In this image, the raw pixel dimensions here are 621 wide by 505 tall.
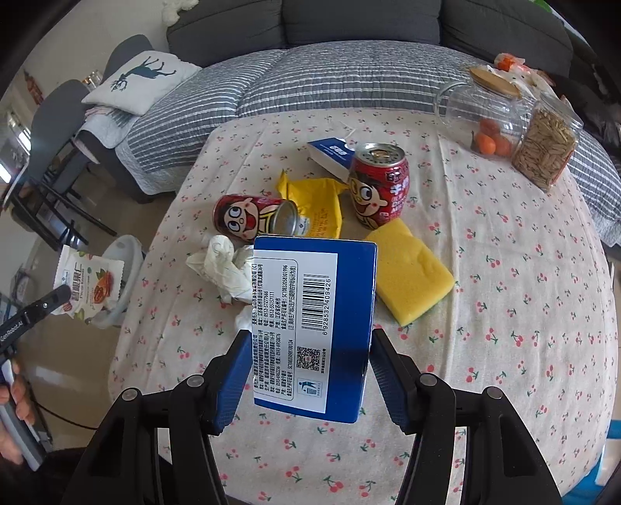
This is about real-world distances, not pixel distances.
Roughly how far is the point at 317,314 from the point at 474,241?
21.9cm

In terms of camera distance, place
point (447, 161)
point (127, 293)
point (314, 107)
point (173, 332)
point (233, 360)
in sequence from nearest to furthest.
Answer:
point (233, 360), point (173, 332), point (447, 161), point (127, 293), point (314, 107)

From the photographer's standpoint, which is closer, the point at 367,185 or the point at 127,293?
the point at 367,185

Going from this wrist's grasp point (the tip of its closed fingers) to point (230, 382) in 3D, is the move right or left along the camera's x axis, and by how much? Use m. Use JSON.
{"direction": "left", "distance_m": 0.031}

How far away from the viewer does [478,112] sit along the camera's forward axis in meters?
0.227

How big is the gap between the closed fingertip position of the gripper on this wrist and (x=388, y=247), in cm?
11.8

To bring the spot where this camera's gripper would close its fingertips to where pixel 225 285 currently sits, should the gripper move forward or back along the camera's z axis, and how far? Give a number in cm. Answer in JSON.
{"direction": "forward", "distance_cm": 8.0}

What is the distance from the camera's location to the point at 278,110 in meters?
0.419

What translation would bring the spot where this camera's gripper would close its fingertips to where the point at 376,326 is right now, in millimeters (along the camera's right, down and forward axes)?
(58, 12, 80)

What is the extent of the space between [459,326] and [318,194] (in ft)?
0.664

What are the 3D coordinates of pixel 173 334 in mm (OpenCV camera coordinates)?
(-161, 71, 238)

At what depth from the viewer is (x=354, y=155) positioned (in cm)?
19.6

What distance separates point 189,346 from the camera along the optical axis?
0.754ft

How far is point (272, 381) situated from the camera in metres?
0.113

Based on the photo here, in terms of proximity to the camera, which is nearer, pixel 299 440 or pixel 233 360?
pixel 233 360

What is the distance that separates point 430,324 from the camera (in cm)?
19.6

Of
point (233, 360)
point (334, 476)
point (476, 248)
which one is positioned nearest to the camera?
point (233, 360)

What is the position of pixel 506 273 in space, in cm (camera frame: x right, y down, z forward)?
(21.1, 0.0, 19.7)

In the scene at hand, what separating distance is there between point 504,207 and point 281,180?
0.296 meters

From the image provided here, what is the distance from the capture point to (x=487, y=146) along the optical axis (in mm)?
252

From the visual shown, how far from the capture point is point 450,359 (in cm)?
17.6

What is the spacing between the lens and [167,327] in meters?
0.244

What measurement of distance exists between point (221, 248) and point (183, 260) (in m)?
0.099

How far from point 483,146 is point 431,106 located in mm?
141

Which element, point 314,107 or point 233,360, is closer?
point 233,360

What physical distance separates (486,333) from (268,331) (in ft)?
0.658

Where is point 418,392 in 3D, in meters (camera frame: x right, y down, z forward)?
(0.036, 0.041, 0.069)
